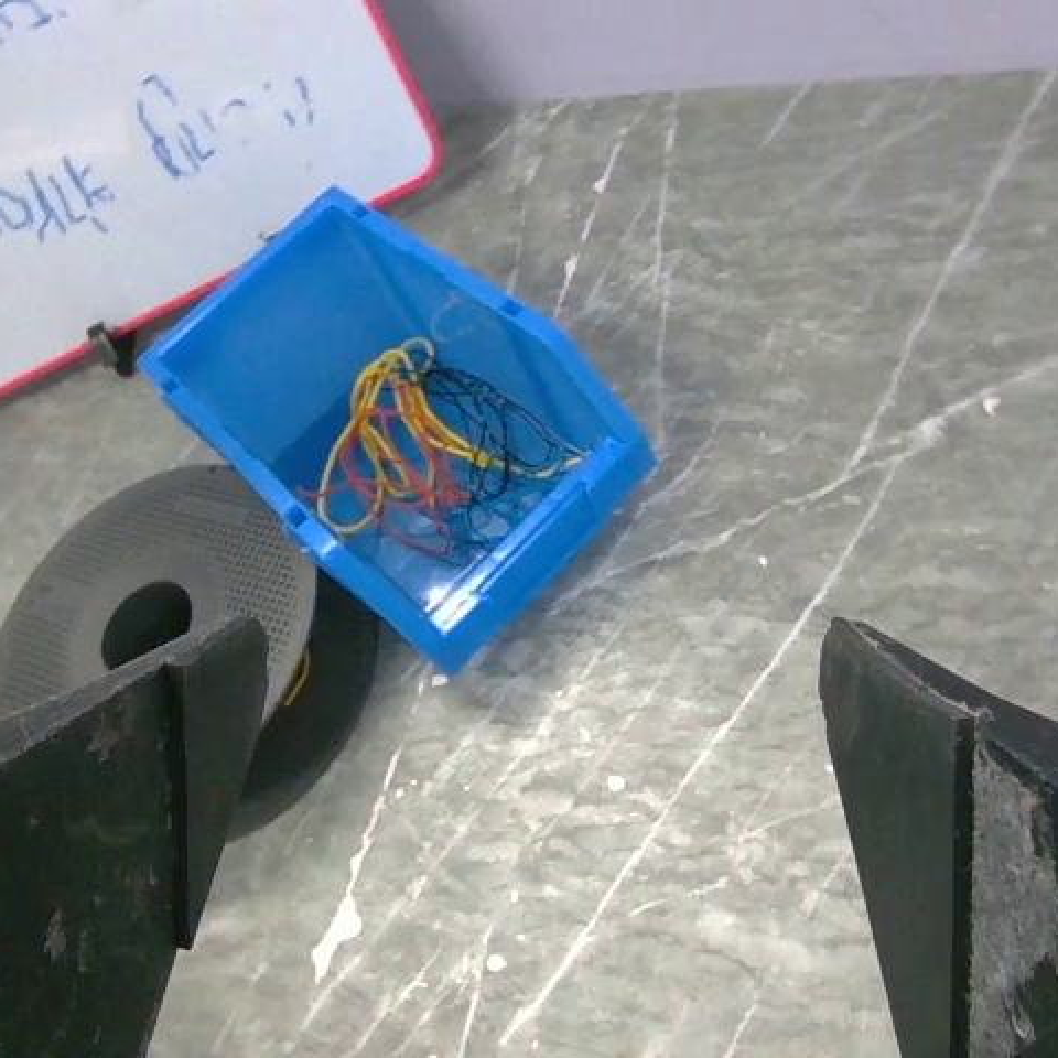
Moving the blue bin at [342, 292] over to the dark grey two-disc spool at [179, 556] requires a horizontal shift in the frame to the left.
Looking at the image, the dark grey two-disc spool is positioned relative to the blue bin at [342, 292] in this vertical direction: down.
